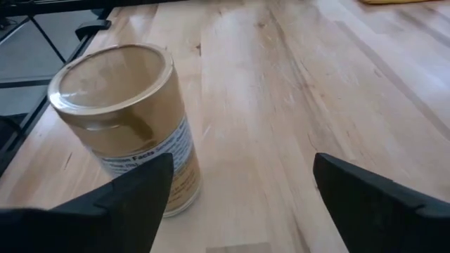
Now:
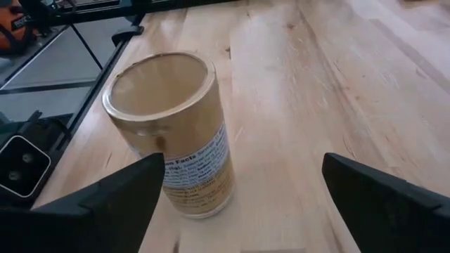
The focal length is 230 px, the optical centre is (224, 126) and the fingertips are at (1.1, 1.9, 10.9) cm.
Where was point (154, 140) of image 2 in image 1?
[107, 135]
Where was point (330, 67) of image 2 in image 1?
[297, 65]
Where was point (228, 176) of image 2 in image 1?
[192, 173]
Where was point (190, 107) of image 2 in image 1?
[145, 100]
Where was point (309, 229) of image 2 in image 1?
[274, 224]
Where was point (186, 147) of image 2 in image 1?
[144, 142]
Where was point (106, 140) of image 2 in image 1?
[65, 138]
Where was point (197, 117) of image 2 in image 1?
[153, 110]
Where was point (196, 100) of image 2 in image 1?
[151, 93]
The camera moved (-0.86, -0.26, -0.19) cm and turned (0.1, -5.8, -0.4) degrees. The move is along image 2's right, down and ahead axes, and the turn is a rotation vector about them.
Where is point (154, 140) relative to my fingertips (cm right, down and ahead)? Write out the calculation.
In image 1: (107, 135)
Lens distortion: small
Without the rotation = (107, 135) rotated by (-0.1, 5.8, 0.4) degrees = (135, 134)
Parallax in x = 135 - 154 = -19 px
Pixels from centre = 135 - 224 = -89 px
Depth = (focal length × move right - pixels from centre × move ahead) / parallax = (230 × (-0.86) - (-89) × (-0.19)) / (-19) = (-197.8 - 16.91) / (-19) = -214.71 / (-19) = 11.3 cm
Right of the camera = (x - centre x) × depth / focal length = (154 - 224) × 11.3 / 230 = -3.4 cm
Down from the camera = (y - centre y) × depth / focal length = (140 - 126) × 11.3 / 230 = 0.7 cm
Offset = (right, down, depth) - fingertips = (-3.4, 0.7, 11.3) - (1.1, 1.9, 10.9) = (-4.5, -1.2, 0.4) cm
If I closed now, would that point be between the fingertips? maybe
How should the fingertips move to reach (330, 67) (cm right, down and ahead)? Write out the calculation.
In image 1: (297, 65)
Lens distortion: small
Without the rotation = (297, 65) rotated by (-0.1, 5.8, 0.4) degrees = (324, 64)
Parallax in x = 324 - 330 = -6 px, too small to triangulate
Depth ≈ 28.8 cm
Right of the camera ≈ 13.4 cm
Down from the camera ≈ -7.5 cm
Offset = (right, down, depth) - fingertips = (13.4, -7.5, 28.8) - (1.1, 1.9, 10.9) = (12.3, -9.4, 17.9) cm
If I closed now, would that point be between the fingertips? no
